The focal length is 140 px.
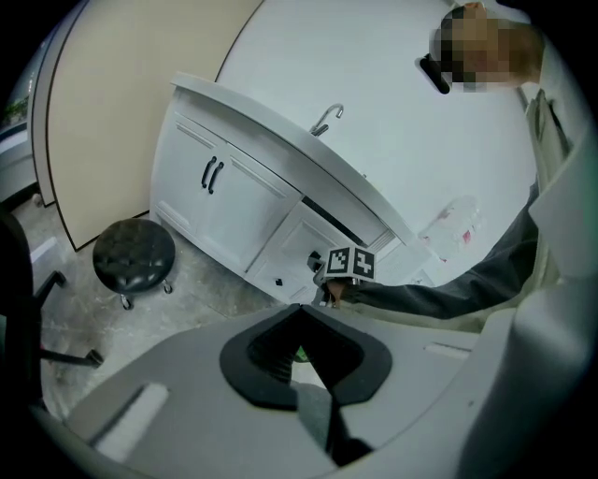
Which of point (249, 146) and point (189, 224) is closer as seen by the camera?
point (249, 146)

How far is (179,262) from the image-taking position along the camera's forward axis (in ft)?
2.05

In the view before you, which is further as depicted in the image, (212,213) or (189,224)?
(189,224)

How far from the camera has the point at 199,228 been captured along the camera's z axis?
1.804 ft

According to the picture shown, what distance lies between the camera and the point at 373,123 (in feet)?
1.96

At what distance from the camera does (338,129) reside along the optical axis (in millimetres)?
653

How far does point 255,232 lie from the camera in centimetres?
51.2

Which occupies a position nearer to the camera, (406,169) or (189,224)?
(189,224)

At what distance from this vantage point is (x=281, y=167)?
1.270ft

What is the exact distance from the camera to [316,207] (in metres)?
0.44

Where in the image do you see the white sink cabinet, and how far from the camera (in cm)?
(234, 202), 46.5 cm

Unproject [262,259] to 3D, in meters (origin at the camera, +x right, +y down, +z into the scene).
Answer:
(-0.147, 0.089, 0.558)

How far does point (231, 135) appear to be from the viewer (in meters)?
0.35

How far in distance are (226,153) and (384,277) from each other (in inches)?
42.97

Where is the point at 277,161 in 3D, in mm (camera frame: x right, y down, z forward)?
(-59, -222, 379)

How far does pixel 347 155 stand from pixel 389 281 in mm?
820

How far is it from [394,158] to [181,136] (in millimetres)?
1039

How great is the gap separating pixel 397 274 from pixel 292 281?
2.241 ft
